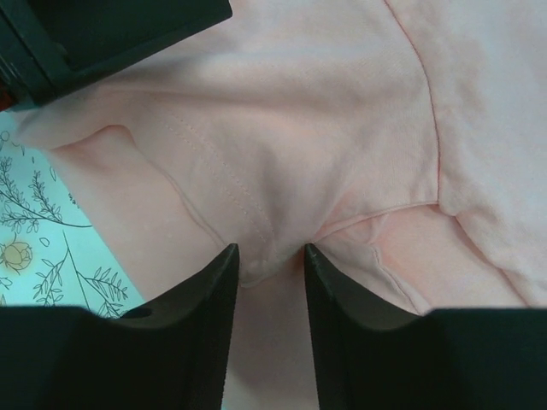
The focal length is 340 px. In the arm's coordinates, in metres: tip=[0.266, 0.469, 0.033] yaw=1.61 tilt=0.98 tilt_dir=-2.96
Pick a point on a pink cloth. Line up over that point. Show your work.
Pink cloth: at (371, 130)
Where the gripper would land: (271, 251)
Gap right in the image: about 0.044 m
Gap up in the image: about 0.050 m
Image right, in the arm's axes = (cos(yaw), sin(yaw)) = (cos(1.61), sin(1.61)) = (-0.039, 0.999)
Image up, in the arm's axes = (-sin(yaw), cos(yaw)) = (-0.999, -0.039)
Move = gap right * image right + gap up * image up = 0.044 * (-0.039, 0.999) + 0.050 * (-0.999, -0.039) = (-0.052, 0.042) m
Goal = tip + move = (0.266, 0.469) + (-0.052, 0.042) = (0.214, 0.511) m
Distance to move = sqrt((-0.052)^2 + 0.042^2) = 0.067 m
Lined up to begin with (within 0.02 m)? 0.067 >= 0.02, so no
